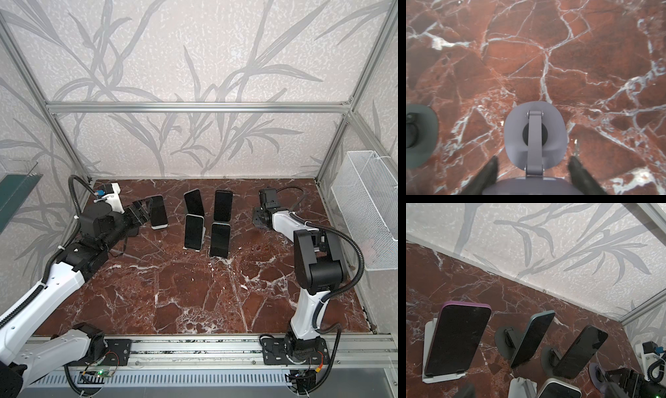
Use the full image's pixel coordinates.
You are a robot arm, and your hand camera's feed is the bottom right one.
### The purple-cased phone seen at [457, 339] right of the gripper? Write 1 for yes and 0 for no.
0

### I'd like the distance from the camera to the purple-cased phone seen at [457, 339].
27.5cm.

